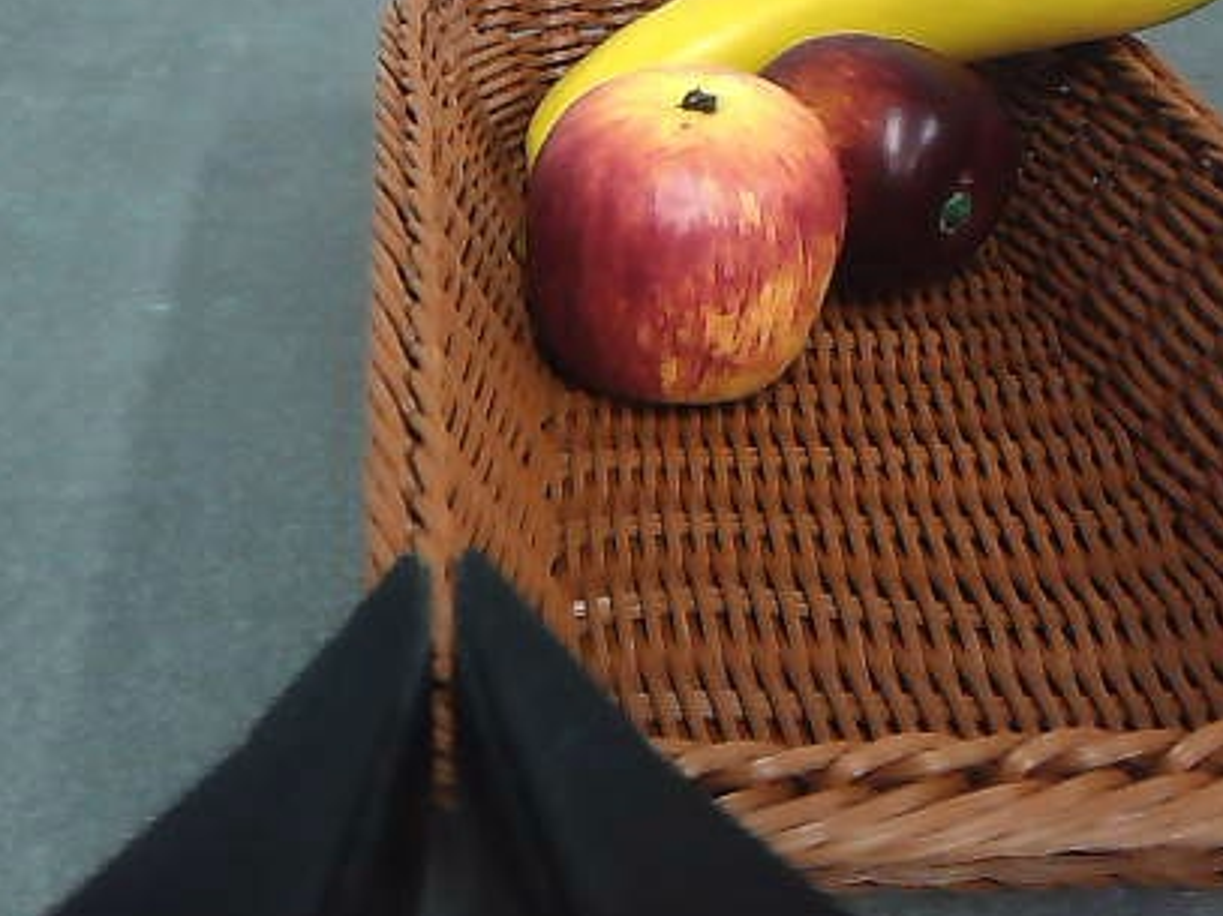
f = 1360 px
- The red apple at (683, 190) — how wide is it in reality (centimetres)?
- 6.7 cm
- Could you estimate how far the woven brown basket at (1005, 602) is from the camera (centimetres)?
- 26.9 cm
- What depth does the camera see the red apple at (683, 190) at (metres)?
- 0.278 m
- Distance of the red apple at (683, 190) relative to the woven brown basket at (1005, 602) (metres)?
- 0.102 m
